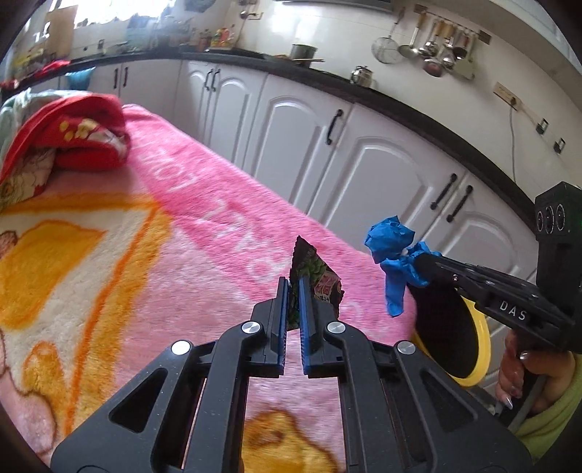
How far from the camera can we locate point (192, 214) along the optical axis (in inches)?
9.03

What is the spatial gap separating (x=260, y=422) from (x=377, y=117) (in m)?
0.71

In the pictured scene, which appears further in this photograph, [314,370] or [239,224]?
[239,224]

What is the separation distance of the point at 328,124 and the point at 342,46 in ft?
2.65

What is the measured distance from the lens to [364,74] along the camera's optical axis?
2.855ft

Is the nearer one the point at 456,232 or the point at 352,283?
the point at 352,283

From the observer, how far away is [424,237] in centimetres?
61.1

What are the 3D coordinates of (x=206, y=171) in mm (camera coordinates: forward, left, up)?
(299, 122, 86)

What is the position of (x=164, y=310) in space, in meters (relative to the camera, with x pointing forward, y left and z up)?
(0.144, 0.097, -0.061)

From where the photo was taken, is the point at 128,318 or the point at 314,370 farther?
the point at 128,318

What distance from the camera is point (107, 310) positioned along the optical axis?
12.1 centimetres

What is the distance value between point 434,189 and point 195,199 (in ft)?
2.00

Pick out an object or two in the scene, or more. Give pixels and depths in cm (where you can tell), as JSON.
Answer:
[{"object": "blue glove", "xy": [393, 255], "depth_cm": 16.9}, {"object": "dark snack wrapper", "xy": [315, 274], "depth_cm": 12.9}, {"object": "bin", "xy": [477, 349]}]

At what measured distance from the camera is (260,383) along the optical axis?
0.13 meters

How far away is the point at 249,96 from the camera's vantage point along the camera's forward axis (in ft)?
2.76

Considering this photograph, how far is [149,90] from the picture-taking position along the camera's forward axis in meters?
1.01

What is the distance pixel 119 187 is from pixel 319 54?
4.623ft

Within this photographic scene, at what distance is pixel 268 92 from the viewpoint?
77.3 cm
